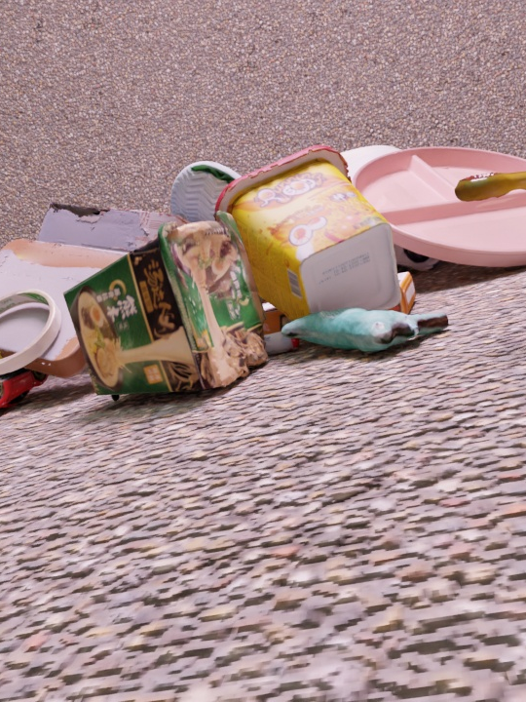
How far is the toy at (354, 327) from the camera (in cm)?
60.7
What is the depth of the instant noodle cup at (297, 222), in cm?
68.7
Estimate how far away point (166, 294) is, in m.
0.584
